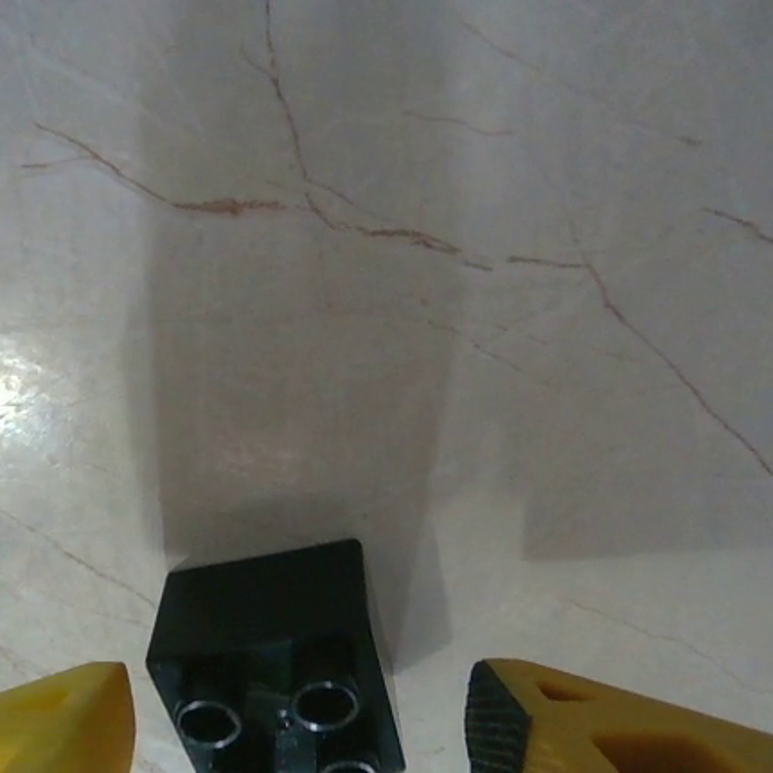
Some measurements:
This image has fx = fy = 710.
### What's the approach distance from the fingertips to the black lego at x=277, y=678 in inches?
For the fingertips to be even with the black lego at x=277, y=678, the arm must advance 0.2in.

